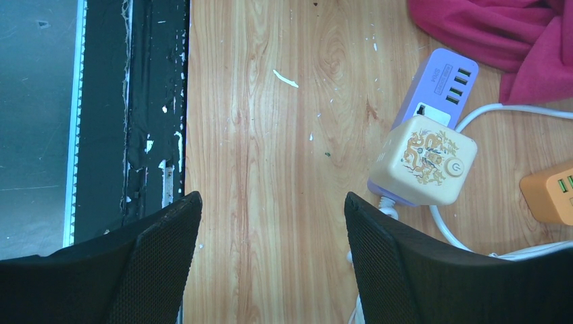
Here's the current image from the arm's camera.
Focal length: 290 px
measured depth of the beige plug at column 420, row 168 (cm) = 21.7
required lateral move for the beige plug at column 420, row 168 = right
